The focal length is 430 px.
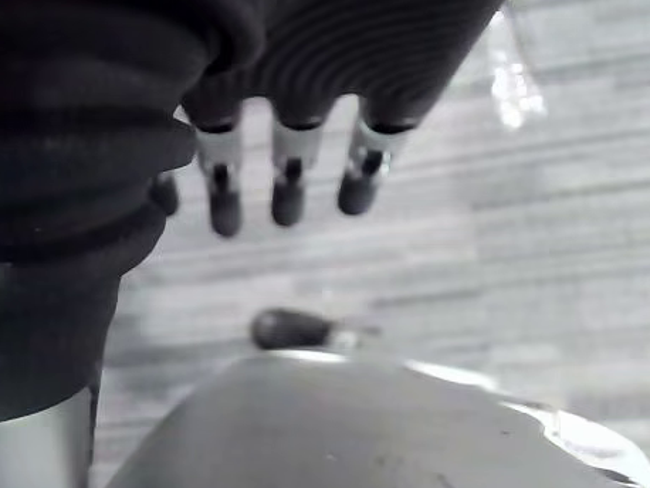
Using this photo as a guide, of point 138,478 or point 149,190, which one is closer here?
point 149,190

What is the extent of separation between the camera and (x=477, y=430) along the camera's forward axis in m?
0.112

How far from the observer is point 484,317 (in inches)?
21.28

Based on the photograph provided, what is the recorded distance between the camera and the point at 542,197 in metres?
0.552

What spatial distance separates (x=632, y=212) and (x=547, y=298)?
0.441ft

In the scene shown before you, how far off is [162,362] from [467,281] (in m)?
0.399

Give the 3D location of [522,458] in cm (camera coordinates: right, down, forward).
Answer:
(4.3, 4.8, 10.0)

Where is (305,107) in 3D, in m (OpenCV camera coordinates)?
(-0.005, -0.033, 0.105)

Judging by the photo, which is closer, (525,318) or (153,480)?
(153,480)

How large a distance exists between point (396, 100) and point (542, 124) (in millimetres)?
525

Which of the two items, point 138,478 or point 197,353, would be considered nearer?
point 138,478

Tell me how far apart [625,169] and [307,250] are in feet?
1.233

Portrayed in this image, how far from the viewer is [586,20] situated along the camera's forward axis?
0.573 m

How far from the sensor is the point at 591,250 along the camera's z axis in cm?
53.9

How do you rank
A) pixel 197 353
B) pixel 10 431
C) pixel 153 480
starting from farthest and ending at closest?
pixel 197 353 > pixel 153 480 > pixel 10 431

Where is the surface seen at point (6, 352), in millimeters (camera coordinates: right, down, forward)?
(-47, 16, 57)

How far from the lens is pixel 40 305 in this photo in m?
0.055

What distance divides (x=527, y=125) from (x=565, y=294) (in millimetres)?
205

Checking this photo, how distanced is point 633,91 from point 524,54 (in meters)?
0.129

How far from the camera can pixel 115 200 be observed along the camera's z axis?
0.188ft

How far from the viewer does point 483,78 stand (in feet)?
1.874

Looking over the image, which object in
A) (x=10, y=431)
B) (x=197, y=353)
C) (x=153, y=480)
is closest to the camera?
(x=10, y=431)

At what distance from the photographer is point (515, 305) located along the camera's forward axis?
0.540m
